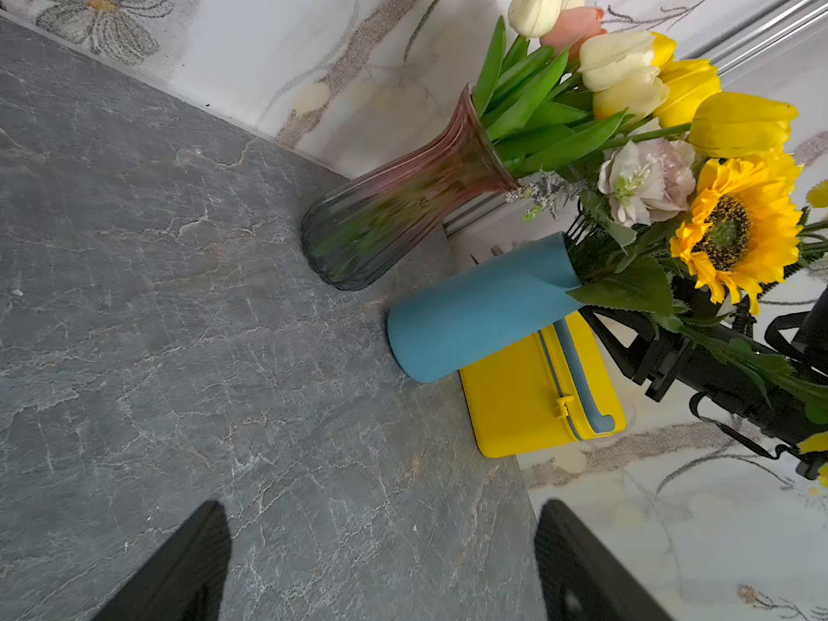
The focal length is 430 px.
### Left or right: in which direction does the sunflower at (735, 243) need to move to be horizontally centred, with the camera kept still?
left

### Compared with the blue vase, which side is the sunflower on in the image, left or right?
right

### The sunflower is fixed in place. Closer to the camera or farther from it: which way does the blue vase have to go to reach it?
closer

